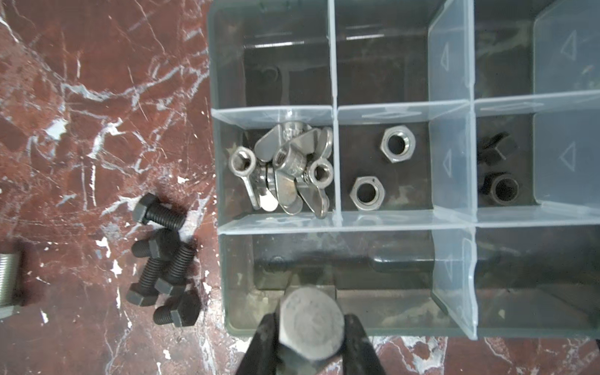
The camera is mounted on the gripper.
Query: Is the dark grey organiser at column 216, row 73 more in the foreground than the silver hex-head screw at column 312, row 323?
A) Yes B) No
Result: B
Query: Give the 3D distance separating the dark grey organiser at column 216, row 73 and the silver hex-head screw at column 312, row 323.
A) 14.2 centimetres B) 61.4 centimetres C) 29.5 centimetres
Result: A
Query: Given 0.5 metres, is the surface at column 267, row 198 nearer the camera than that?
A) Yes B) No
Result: A
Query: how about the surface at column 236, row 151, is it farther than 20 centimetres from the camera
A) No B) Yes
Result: A
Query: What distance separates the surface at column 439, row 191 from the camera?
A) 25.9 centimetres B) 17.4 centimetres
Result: B
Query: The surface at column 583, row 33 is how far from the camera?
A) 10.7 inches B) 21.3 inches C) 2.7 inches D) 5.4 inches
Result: D
